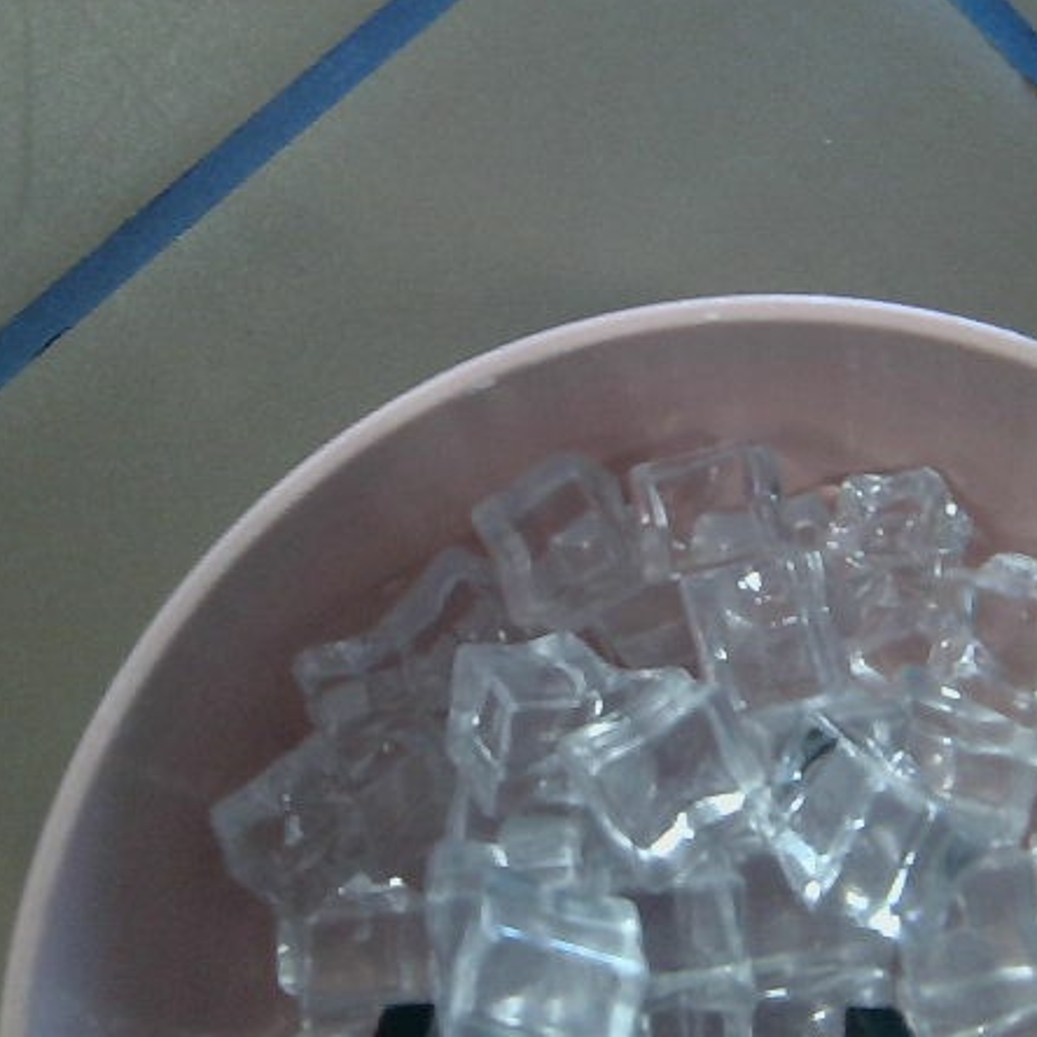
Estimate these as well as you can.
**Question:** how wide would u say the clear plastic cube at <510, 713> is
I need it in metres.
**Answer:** Around 0.028 m.

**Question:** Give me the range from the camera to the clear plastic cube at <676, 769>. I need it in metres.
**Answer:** Around 0.171 m.

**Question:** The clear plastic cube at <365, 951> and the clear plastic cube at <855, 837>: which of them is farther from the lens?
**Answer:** The clear plastic cube at <365, 951>.

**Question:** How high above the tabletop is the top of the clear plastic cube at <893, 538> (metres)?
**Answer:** Around 0.054 m.

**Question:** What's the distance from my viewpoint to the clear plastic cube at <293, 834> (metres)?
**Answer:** Around 0.183 m.

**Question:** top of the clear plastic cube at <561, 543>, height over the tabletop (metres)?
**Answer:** Around 0.054 m.

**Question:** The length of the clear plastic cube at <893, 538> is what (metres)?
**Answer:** Around 0.034 m.

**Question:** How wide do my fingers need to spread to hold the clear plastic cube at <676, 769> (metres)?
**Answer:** Around 0.027 m.

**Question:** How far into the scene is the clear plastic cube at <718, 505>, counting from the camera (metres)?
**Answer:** Around 0.187 m.

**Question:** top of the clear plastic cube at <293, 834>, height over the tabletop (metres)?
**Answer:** Around 0.055 m.

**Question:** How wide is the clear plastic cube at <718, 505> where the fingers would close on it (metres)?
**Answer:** Around 0.024 m.

